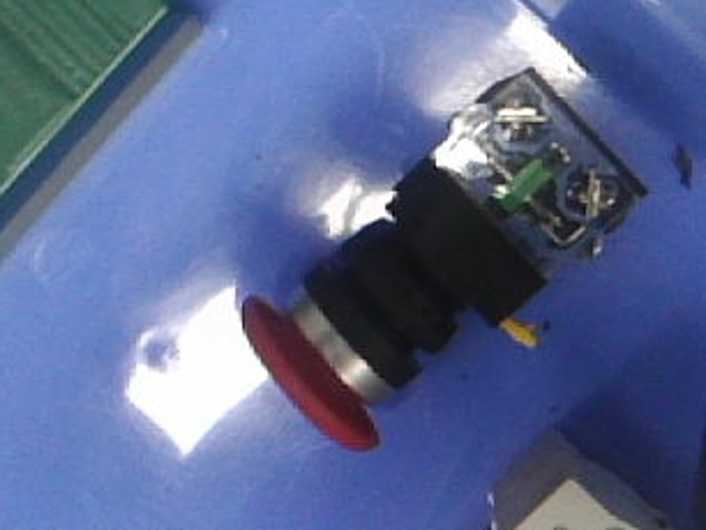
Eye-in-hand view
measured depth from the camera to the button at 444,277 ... 214 millimetres
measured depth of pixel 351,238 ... 224 millimetres
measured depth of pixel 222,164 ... 245 millimetres
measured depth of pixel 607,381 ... 241 millimetres
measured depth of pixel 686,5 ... 207 millimetres
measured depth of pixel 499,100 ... 212 millimetres
